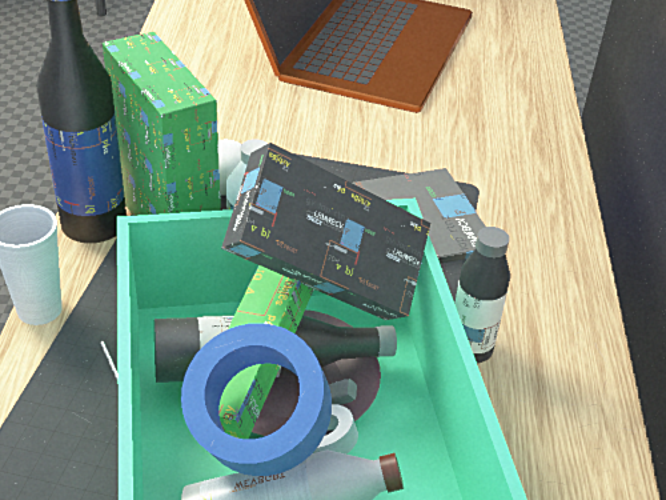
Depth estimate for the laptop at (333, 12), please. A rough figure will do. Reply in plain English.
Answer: From where the picture was taken, the laptop at (333, 12) is about 1.5 m away.
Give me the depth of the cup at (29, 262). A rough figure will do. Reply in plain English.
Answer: Seen from the camera, the cup at (29, 262) lies at a depth of 0.9 m.
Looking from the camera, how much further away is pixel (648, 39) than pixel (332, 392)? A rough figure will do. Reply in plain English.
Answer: Taking pixel (332, 392) as the reference, pixel (648, 39) is farther away by 0.6 m.
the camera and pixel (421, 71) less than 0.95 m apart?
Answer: No.
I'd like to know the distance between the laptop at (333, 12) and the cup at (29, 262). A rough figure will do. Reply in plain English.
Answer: The distance separating the laptop at (333, 12) and the cup at (29, 262) is roughly 0.8 m.
